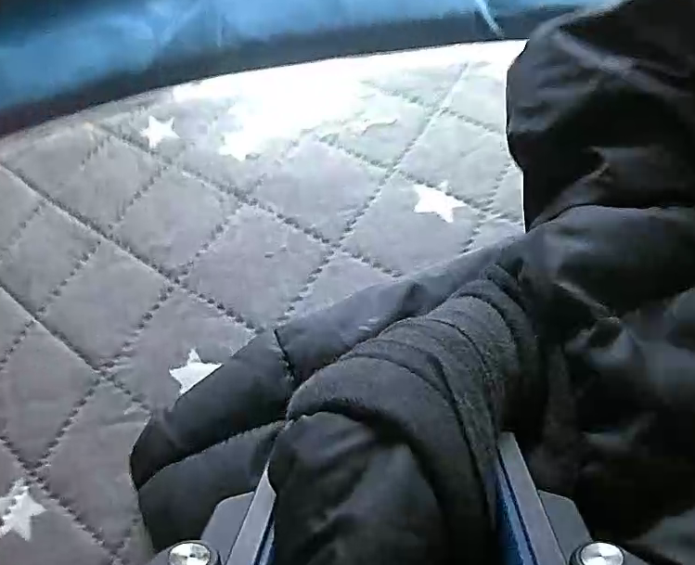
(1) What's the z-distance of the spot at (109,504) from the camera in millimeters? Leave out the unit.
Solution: 209
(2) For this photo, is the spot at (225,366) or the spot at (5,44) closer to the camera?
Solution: spot at (225,366)
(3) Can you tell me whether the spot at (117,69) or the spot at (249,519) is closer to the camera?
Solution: spot at (249,519)
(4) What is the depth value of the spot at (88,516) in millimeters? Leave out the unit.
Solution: 207
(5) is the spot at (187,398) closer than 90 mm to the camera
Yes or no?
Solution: No.
